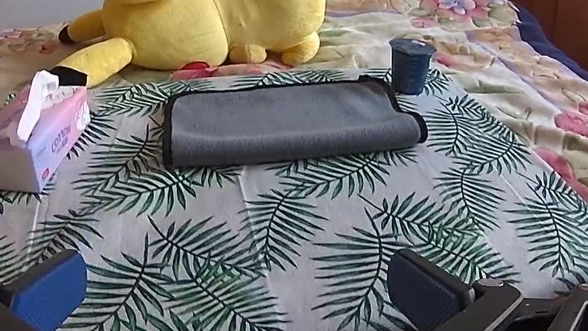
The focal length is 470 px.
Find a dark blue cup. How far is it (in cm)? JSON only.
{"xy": [410, 67], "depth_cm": 61.3}
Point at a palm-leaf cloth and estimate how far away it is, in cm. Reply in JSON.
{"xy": [268, 232], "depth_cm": 39.6}
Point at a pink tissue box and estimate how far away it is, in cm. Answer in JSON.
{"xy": [32, 141], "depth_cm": 43.4}
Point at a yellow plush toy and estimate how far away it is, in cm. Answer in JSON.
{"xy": [211, 2], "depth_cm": 74.5}
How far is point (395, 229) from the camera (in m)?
0.39
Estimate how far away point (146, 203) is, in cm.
42.9
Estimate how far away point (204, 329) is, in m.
0.30
